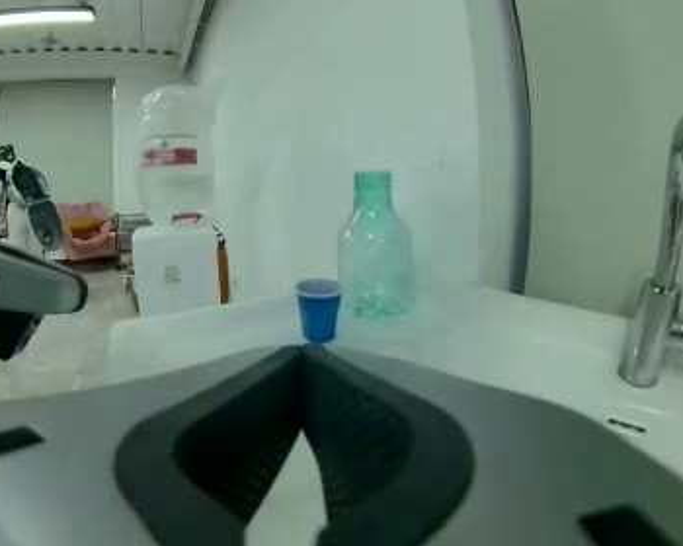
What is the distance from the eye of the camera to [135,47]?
244.2 centimetres

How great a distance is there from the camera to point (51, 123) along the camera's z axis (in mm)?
2321

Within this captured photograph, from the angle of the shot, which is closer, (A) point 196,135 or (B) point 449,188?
(B) point 449,188

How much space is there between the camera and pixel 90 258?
2.85m

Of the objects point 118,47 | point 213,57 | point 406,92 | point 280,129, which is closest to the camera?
point 406,92

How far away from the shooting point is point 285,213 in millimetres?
1048

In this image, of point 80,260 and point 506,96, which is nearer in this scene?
point 506,96

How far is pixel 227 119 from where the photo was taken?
1.61m

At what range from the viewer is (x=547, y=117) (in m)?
0.42

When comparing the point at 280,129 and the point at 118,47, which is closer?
the point at 280,129

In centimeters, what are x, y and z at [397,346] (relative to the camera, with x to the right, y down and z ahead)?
(7.7, 10.2, 41.7)

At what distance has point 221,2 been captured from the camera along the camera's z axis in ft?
4.96

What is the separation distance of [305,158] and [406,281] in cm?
57.3

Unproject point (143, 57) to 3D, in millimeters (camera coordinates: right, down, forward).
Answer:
(-2596, -2743, 2635)

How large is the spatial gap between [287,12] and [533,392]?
123.2 centimetres

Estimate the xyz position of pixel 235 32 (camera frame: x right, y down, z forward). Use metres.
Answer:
(-0.617, -1.432, 1.305)

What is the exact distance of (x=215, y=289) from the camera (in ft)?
3.13

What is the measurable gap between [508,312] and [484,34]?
1.492 ft

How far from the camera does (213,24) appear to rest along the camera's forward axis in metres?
1.77

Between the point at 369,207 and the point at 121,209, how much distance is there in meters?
3.97

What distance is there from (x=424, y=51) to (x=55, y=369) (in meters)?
2.30

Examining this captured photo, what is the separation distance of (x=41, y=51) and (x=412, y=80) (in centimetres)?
469.2

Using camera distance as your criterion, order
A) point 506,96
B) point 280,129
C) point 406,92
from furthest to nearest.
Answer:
1. point 280,129
2. point 406,92
3. point 506,96
